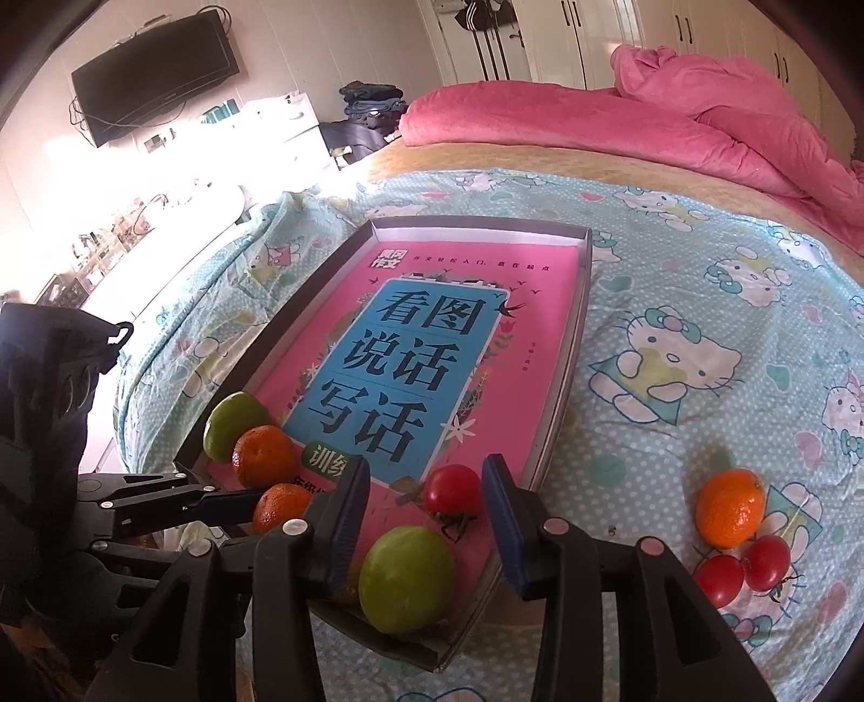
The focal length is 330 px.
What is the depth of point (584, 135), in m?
0.452
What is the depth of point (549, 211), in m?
0.321
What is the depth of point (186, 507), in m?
0.129
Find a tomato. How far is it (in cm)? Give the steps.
Position in the image: (451, 491)
Edge pixels: (436, 517), (475, 472)
Span in the image = √((475 − 436)² + (517 − 472)²) = 60 px
Real span ≈ 2.7 cm
Depth = focal length × real span / span in the image = 330 × 2.7 / 60 = 14.9 cm
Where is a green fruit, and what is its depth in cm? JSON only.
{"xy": [409, 568], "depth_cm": 11.3}
